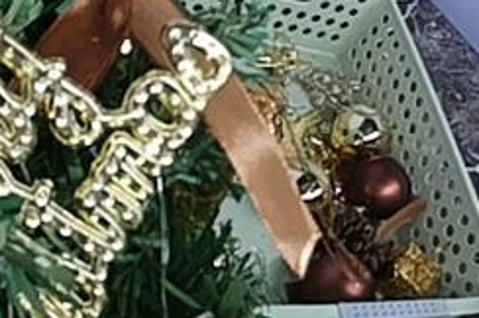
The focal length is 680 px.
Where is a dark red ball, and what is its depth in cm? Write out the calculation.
Location: (379, 187)
Edges: (356, 165), (399, 208)
Size in the image = √((399 − 356)² + (208 − 165)²) = 61 px
Physical size ≈ 4.4 cm
Depth = focal length × physical size / size in the image = 680 × 4.4 / 61 = 49.0 cm
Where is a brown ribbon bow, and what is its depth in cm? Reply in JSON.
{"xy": [87, 36], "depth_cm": 11.6}
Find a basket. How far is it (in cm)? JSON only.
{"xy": [344, 22], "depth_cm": 57.8}
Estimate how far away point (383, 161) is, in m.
0.493
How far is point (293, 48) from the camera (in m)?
0.583
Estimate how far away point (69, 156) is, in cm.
10.9
